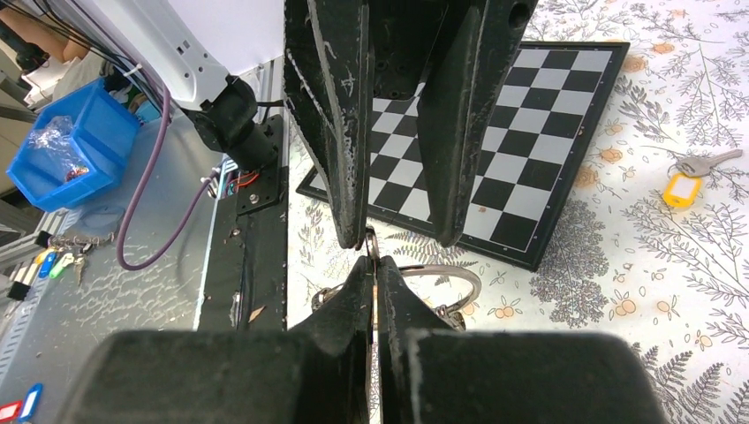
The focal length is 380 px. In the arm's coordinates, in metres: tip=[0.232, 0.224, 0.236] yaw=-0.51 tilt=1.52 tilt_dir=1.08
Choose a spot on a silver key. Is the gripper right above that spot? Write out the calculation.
Silver key: at (695, 165)
Going straight down, the gripper lands at: (376, 263)
Error right in the image ≈ 0.235 m
Error up in the image ≈ 0.178 m
Image right, in the arm's axes = (cos(yaw), sin(yaw)) = (cos(-0.51), sin(-0.51)) = (0.873, -0.488)
Image up, in the arm's axes = (-sin(yaw), cos(yaw)) = (0.488, 0.873)
Move = error right × image right + error up × image up = 0.235 × (0.873, -0.488) + 0.178 × (0.488, 0.873) = (0.292, 0.041) m
Target = tip + move = (0.232, 0.224) + (0.292, 0.041) = (0.524, 0.265) m
Distance to move = √(0.292² + 0.041²) = 0.295 m
Lined up (within 0.02 m)? 0.295 ≥ 0.02, so no
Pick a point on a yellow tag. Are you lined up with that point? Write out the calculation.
Yellow tag: at (679, 194)
Going straight down, the gripper lands at: (376, 263)
Error right in the image ≈ 0.210 m
Error up in the image ≈ 0.149 m
Image right, in the arm's axes = (cos(yaw), sin(yaw)) = (cos(-0.51), sin(-0.51)) = (0.873, -0.488)
Image up, in the arm's axes = (-sin(yaw), cos(yaw)) = (0.488, 0.873)
Move = error right × image right + error up × image up = 0.210 × (0.873, -0.488) + 0.149 × (0.488, 0.873) = (0.256, 0.028) m
Target = tip + move = (0.232, 0.224) + (0.256, 0.028) = (0.488, 0.252) m
Distance to move = √(0.256² + 0.028²) = 0.258 m
Lined up (within 0.02 m)? 0.258 ≥ 0.02, so no
